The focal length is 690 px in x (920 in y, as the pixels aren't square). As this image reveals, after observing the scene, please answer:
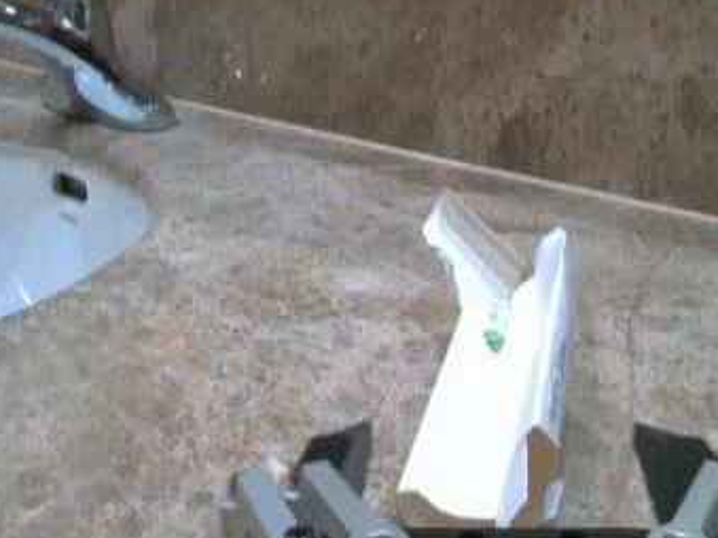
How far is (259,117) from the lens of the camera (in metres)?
0.648

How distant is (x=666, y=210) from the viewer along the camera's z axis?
44.9 centimetres

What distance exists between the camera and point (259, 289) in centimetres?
37.6

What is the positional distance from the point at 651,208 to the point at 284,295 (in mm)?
254

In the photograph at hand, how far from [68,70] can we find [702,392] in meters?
0.538

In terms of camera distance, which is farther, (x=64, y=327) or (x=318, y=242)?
(x=318, y=242)

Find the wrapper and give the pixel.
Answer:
(498, 382)

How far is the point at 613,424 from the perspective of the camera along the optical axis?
0.874ft

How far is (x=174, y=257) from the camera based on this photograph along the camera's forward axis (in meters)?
0.410

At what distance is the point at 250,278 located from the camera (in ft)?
1.267

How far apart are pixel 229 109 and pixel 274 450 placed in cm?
43.8

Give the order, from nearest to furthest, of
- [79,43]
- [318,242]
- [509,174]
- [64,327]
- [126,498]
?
1. [126,498]
2. [64,327]
3. [318,242]
4. [509,174]
5. [79,43]

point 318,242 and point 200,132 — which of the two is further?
point 200,132

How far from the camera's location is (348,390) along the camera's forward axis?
0.972 ft

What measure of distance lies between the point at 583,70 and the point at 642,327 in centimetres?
18.9

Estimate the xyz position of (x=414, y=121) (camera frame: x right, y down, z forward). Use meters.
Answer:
(0.045, -0.088, 0.553)

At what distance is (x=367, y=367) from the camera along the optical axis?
31.0 centimetres

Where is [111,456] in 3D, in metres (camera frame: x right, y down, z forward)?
(-0.089, 0.051, 0.271)
